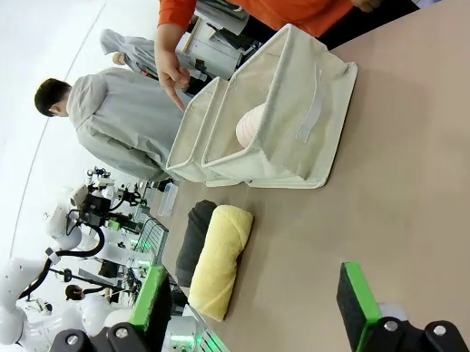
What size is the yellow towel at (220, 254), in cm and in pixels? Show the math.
Actual size ~ 21.2 cm
Endpoints: (203, 314), (235, 207)
Size in the image = sqrt((235 - 203)**2 + (314 - 207)**2) = 112 px
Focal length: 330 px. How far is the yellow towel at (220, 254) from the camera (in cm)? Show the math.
Distance from the camera = focal length * actual size / size in the image = 330 * 21.2 / 112 = 62.5 cm
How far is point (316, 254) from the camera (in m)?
0.446
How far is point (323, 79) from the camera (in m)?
0.475
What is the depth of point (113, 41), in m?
2.337
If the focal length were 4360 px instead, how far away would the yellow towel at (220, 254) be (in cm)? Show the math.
Distance from the camera = focal length * actual size / size in the image = 4360 * 21.2 / 112 = 825.3 cm
